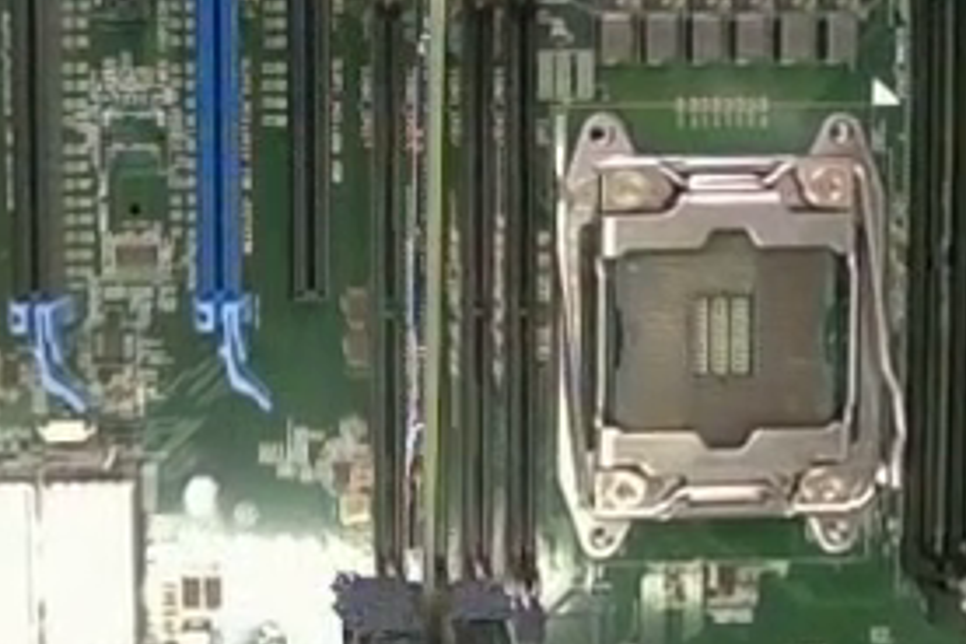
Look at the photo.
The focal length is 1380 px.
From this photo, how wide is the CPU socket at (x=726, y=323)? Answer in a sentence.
The width across the CPU socket at (x=726, y=323) works out to 3.0 inches.

